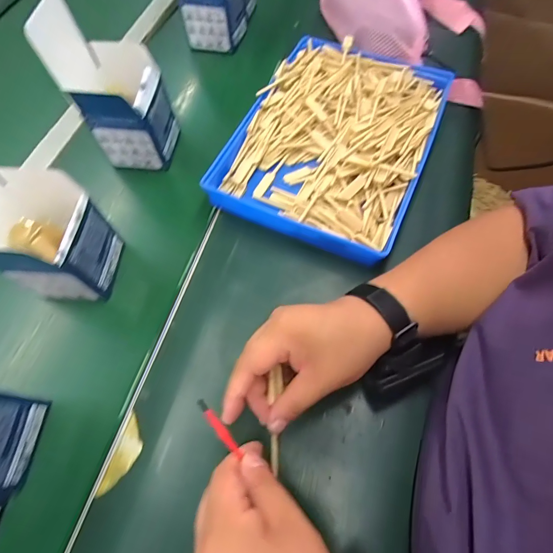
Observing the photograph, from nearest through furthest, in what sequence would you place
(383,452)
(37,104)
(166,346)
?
(383,452), (166,346), (37,104)

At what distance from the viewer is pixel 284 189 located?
44.0 cm

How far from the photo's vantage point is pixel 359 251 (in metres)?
0.377

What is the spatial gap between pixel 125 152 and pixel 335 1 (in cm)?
40.3

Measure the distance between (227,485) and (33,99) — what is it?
76.7 cm

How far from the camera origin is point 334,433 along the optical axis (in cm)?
34.3

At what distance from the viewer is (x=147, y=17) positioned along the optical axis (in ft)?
1.808

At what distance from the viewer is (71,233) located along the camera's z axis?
33.6 centimetres

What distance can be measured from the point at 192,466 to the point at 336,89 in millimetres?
484

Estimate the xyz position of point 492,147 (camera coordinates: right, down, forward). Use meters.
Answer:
(0.519, -0.313, 0.836)

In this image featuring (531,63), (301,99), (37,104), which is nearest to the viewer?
(301,99)

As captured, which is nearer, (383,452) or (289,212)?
(383,452)

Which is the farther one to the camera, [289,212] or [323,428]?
[289,212]

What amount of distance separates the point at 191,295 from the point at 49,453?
0.224 meters

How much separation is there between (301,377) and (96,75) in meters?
0.442

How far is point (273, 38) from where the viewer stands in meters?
0.741

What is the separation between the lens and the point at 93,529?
315 millimetres

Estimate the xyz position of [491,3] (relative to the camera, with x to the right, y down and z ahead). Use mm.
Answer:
(474, -603, 757)

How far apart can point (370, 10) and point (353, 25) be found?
46 millimetres

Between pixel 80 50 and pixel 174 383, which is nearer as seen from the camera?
pixel 174 383

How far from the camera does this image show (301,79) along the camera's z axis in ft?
1.568

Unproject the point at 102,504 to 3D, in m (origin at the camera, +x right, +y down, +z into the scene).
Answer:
(-0.156, 0.203, 0.320)

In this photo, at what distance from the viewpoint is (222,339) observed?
1.252 ft
